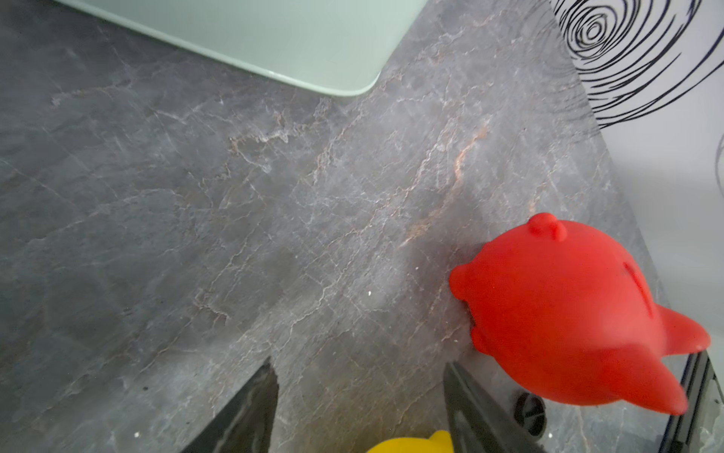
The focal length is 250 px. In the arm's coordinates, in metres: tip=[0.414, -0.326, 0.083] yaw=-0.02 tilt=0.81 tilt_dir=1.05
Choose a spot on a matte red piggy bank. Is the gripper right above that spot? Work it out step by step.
Matte red piggy bank: pixel (574, 329)
Spot straight below the gripper: (307, 339)
Gap right in the picture ≈ 0.127 m
Gap up in the picture ≈ 0.008 m
Picture right, in the arm's axes = (cos(yaw), sin(yaw)) = (cos(-0.02), sin(-0.02)) = (1.000, -0.020)
Picture up, in the arm's axes = (-sin(yaw), cos(yaw)) = (0.020, 1.000)
Move = gap right * picture right + gap up * picture up = 0.127 * (1.000, -0.020) + 0.008 * (0.020, 1.000) = (0.127, 0.005) m
Target = tip + move = (0.414, -0.326) + (0.127, 0.005) = (0.541, -0.321) m
Length of the move = sqrt(0.127^2 + 0.005^2) = 0.127 m
Lined up (within 0.02 m)? 0.127 >= 0.02, so no
